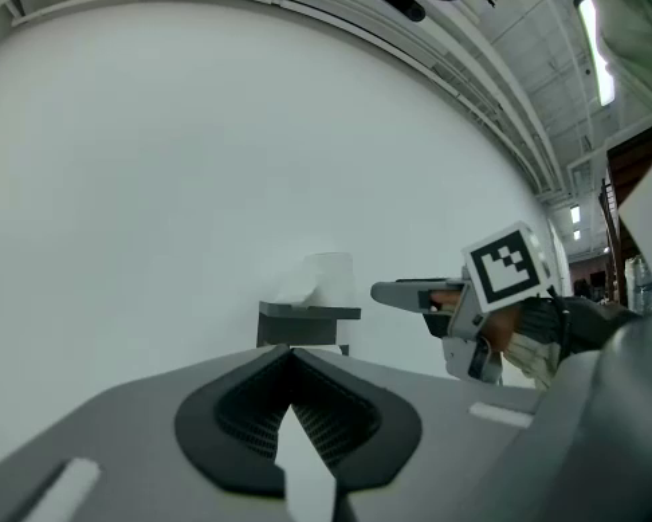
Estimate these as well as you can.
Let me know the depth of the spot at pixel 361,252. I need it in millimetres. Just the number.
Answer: 519
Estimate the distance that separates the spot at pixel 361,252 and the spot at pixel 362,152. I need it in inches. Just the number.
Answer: 13.6
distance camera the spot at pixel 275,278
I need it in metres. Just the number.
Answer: 0.402
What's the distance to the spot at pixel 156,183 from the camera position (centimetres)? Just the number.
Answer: 31.5
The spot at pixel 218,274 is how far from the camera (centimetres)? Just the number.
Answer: 34.9
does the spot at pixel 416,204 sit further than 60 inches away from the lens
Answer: no
